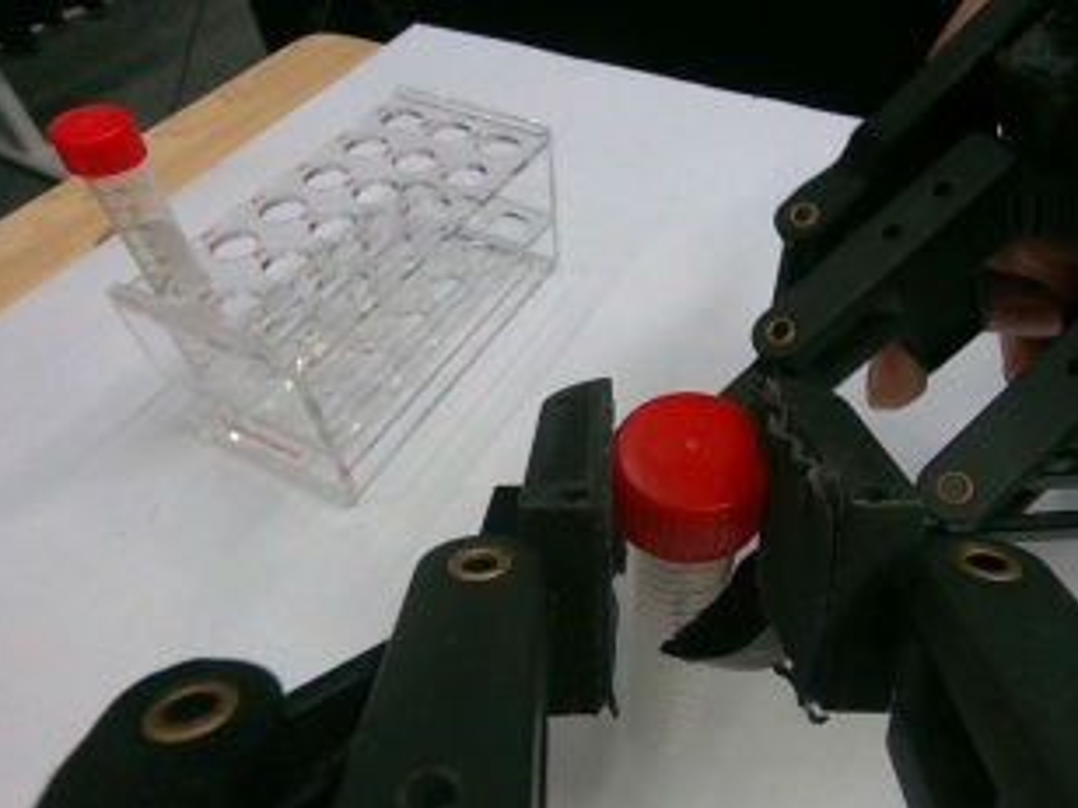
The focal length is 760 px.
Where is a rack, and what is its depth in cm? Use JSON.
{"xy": [362, 278], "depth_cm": 25.7}
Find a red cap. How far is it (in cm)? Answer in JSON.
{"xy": [687, 473], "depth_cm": 8.3}
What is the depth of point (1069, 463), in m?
0.101
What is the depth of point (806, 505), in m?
0.076
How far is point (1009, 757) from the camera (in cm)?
5.2
